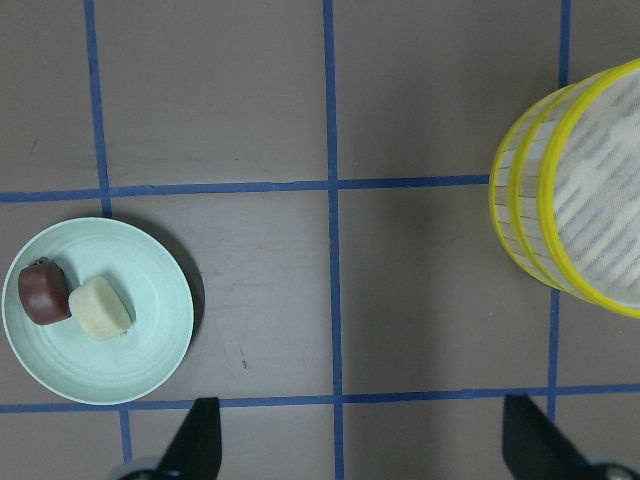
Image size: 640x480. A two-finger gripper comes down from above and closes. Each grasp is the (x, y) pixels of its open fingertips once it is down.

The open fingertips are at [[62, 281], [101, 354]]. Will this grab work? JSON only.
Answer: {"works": false, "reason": "slips"}

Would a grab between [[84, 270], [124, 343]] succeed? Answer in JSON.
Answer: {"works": true}

